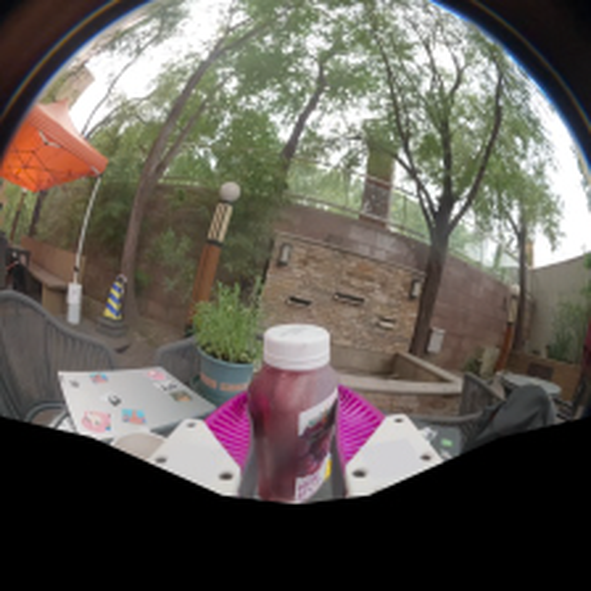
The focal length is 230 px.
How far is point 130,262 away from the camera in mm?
2434

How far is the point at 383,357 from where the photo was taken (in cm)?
332.9

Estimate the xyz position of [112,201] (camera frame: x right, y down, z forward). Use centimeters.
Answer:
(-265.8, -132.8, 226.3)

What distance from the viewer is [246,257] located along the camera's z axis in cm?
273.4

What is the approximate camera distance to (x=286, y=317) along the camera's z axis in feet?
10.37

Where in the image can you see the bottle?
(294, 418)

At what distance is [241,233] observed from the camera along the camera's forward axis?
2.69 meters

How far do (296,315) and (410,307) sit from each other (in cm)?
178.4

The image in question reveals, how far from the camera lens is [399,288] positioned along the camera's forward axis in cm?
326.7

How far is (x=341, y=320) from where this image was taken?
127.08 inches

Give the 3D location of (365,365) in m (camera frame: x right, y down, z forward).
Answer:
(1.045, 1.087, 3.303)

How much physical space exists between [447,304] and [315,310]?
91.20 inches

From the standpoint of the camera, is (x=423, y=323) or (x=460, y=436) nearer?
(x=460, y=436)

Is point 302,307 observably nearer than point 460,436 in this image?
No

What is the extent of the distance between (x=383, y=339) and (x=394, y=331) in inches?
8.35

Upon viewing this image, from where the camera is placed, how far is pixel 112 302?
211.6cm

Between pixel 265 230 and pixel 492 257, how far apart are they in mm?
4323
